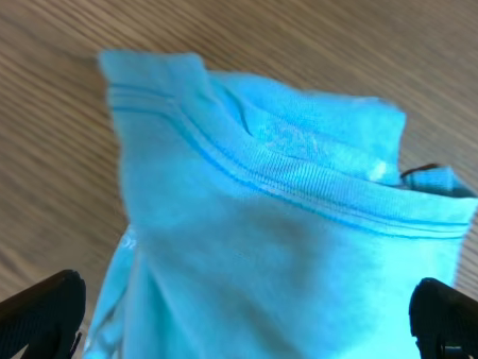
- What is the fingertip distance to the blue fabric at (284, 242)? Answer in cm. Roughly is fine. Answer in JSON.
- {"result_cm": 9}
